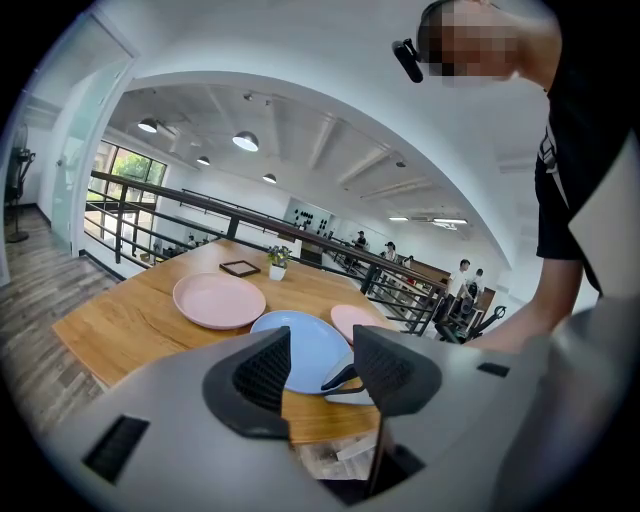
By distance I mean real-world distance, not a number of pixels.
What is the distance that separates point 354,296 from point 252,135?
2.990m

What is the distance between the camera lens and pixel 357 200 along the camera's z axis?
617.9cm

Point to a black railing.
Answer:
[131, 184]

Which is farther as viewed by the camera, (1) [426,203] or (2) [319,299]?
(1) [426,203]

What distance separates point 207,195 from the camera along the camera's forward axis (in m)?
5.277

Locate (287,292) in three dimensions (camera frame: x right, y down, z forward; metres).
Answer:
(-0.138, 0.156, 0.604)

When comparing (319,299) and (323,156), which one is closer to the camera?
(319,299)

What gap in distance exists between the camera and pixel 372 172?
432.0 centimetres

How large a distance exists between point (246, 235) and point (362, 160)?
468.5cm

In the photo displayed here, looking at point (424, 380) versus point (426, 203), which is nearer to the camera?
point (424, 380)

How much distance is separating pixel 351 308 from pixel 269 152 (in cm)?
628.6

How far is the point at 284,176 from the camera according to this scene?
18.102ft

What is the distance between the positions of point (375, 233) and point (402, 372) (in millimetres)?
6807

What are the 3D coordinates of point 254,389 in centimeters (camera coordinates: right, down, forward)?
(-3.2, 6.5, 5.5)

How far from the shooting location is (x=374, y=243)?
249.55 inches

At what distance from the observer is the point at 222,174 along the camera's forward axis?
517.9cm

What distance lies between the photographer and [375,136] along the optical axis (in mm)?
1236

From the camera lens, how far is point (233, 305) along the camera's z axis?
387 mm
